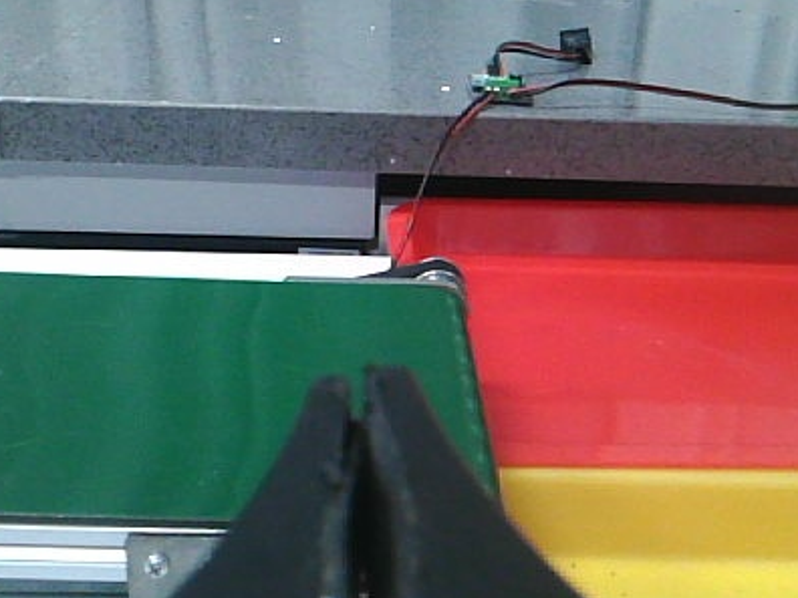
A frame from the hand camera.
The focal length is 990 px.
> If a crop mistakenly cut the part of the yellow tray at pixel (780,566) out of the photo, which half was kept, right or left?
left
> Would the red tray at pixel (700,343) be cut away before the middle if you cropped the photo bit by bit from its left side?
no
